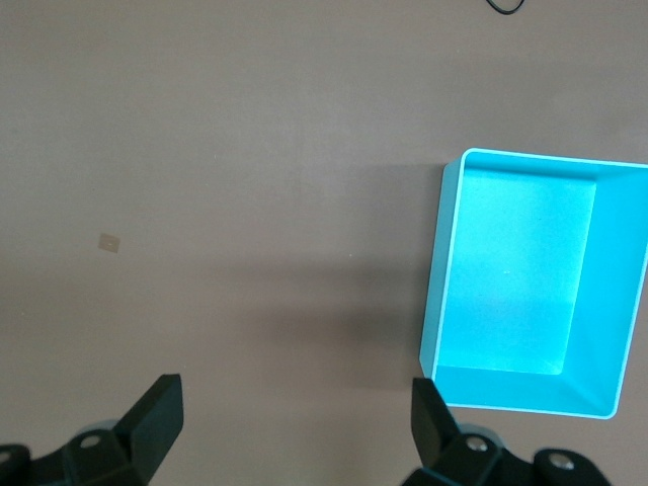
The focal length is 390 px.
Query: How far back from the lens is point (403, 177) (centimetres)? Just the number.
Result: 55.5
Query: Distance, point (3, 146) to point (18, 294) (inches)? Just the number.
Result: 8.5
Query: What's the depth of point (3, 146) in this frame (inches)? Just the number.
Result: 21.8
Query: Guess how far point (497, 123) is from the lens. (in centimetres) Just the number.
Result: 54.5
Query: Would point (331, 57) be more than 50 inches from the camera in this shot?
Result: no
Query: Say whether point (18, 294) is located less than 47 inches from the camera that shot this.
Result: yes
